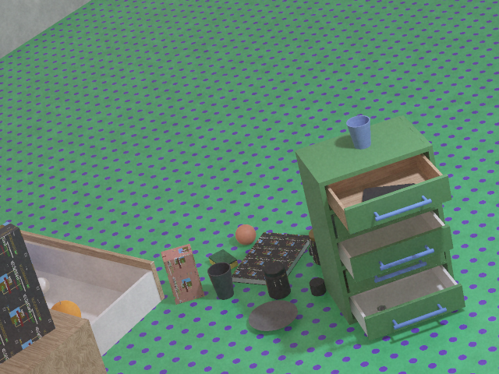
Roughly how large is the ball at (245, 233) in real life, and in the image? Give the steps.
Physical size ≈ 6.5 cm
Opposite edges: (245, 224), (245, 245)
Apparent size = 245 - 224 = 21 px
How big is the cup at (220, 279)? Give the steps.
Physical size ≈ 11.3 cm
Opposite edges: (218, 262), (223, 299)
Apparent size = √((223 - 218)² + (299 - 262)²) = 37 px
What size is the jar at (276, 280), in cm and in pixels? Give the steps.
Physical size ≈ 11.1 cm
Opposite edges: (272, 262), (281, 298)
Apparent size = √((281 - 272)² + (298 - 262)²) = 37 px
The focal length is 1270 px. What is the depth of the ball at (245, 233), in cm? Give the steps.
Distance from the camera = focal length · physical size / apparent size = 1270 · 6.5 / 21 = 393.1 cm
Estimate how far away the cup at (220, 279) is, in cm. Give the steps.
Distance from the camera = focal length · physical size / apparent size = 1270 · 11.3 / 37 = 387.9 cm
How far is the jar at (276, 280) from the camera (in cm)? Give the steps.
Distance from the camera = focal length · physical size / apparent size = 1270 · 11.1 / 37 = 381.0 cm
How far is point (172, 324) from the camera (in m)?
3.802
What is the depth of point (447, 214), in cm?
399.6
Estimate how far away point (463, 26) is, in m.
5.168
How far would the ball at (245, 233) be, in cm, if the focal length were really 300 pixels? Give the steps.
Distance from the camera = focal length · physical size / apparent size = 300 · 6.5 / 21 = 92.9 cm
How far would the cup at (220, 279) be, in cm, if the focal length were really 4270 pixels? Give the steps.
Distance from the camera = focal length · physical size / apparent size = 4270 · 11.3 / 37 = 1304.1 cm
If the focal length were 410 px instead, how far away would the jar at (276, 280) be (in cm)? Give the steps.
Distance from the camera = focal length · physical size / apparent size = 410 · 11.1 / 37 = 123.0 cm
